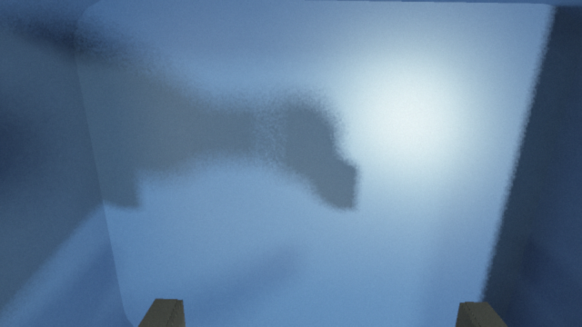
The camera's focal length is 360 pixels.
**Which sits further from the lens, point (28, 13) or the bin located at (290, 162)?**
bin located at (290, 162)

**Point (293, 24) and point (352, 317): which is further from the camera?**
point (352, 317)

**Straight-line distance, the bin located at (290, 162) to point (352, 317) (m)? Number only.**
0.106

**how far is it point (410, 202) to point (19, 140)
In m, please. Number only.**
0.172

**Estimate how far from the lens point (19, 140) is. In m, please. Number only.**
0.130

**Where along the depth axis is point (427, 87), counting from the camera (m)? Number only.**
0.169

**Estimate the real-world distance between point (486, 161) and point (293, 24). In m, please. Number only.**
0.116

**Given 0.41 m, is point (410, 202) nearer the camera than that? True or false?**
true

